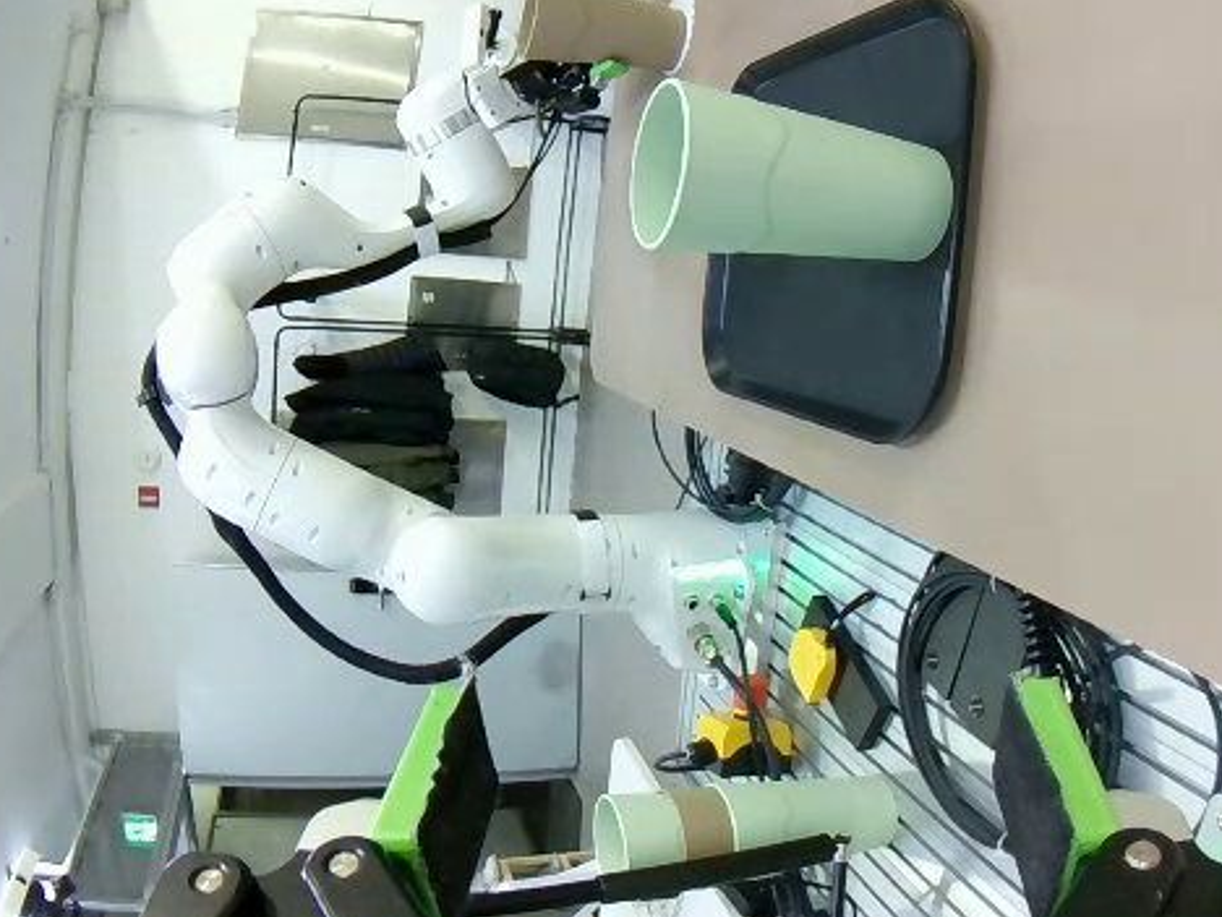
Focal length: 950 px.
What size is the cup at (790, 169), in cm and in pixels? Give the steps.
Real size: about 17.3 cm
Edge pixels: (634, 163), (952, 177)
Size in pixels = sqrt((952 - 634)^2 + (177 - 163)^2) = 318 px
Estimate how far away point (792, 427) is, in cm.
66.7
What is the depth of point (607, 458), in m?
4.135
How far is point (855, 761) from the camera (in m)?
0.842
